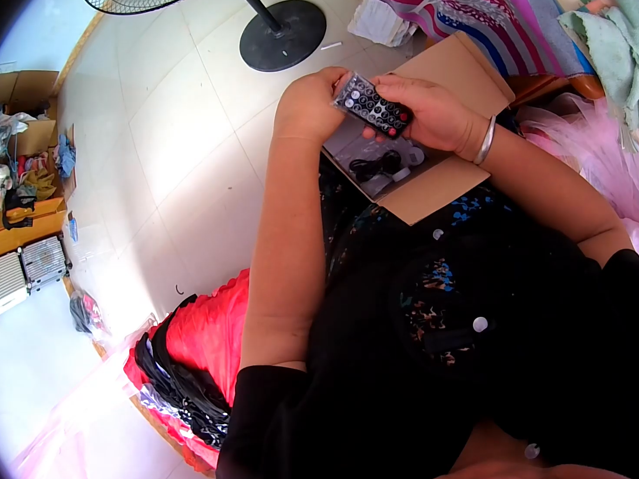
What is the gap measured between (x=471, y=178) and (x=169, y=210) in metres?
1.36

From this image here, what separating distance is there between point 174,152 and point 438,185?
1284 millimetres

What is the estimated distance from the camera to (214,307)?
717 mm

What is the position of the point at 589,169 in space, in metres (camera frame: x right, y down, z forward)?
(0.545, -0.161, 0.323)

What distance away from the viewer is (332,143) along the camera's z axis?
416 mm

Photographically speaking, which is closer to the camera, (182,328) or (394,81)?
(394,81)

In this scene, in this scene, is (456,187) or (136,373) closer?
(456,187)

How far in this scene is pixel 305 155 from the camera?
25.9cm

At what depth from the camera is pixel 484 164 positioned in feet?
0.80

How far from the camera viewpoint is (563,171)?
186 mm

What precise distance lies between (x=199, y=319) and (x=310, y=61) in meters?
0.98

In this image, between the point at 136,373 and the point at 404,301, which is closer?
the point at 404,301

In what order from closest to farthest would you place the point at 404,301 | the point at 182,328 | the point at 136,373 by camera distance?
1. the point at 404,301
2. the point at 182,328
3. the point at 136,373

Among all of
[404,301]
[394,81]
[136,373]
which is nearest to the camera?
[404,301]

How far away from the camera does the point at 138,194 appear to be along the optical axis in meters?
1.30

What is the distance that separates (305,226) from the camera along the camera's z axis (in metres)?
0.26

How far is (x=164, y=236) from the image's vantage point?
1.28 metres

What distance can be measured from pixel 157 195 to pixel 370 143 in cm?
125.9

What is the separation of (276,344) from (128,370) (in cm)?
128.1

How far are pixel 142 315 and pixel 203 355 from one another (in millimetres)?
1145

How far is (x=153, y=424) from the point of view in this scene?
6.135ft

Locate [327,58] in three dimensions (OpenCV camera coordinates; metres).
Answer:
(0.006, -0.679, 0.840)

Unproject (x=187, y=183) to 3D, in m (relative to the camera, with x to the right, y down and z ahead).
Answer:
(-0.635, -0.268, 1.155)
